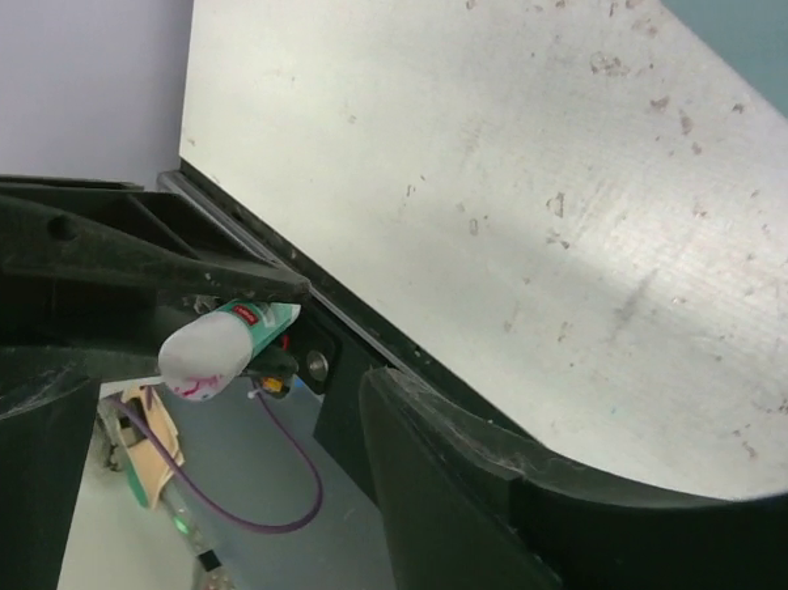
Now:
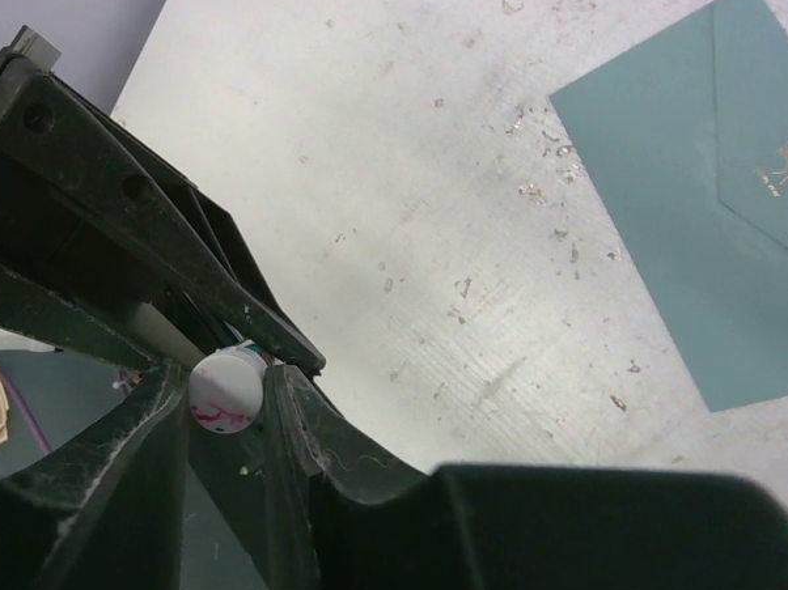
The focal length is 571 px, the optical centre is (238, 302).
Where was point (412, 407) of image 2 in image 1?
[538, 357]
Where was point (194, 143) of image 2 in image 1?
[252, 139]
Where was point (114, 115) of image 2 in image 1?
[183, 138]
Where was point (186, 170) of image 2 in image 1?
[253, 168]
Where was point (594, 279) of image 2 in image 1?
[723, 146]
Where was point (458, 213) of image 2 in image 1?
[527, 121]
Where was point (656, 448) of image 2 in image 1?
out of view
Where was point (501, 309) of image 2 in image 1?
[610, 218]
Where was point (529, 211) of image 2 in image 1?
[610, 89]
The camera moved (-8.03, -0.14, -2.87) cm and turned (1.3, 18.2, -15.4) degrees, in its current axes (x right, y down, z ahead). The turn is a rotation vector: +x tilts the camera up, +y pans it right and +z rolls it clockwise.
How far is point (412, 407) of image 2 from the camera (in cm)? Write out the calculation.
In image 1: (538, 357)
Lens distortion: small
Corrected for the turn = (538, 357) rotated by (-1.3, -18.2, 15.4) degrees = (313, 412)
Parallax in x = 313 − 412 = -99 px
Pixels from centre = 313 − 238 = 75 px
Depth = (focal length × move right − pixels from centre × move ahead) / parallax = (571 × (-8.03) − 75 × (-2.87)) / (-99) = (-4585.13 − (-215.25)) / (-99) = -4369.88 / (-99) = 44.1 cm
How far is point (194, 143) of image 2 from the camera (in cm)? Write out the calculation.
In image 1: (252, 139)
Lens distortion: small
Corrected for the turn = (252, 139) rotated by (-1.3, -18.2, 15.4) degrees = (112, 133)
Parallax in x = 112 − 194 = -82 px
Pixels from centre = 112 − 238 = -126 px
Depth = (focal length × move right − pixels from centre × move ahead) / parallax = (571 × (-8.03) − (-126) × (-2.87)) / (-82) = (-4585.13 − 361.62) / (-82) = -4946.75 / (-82) = 60.3 cm
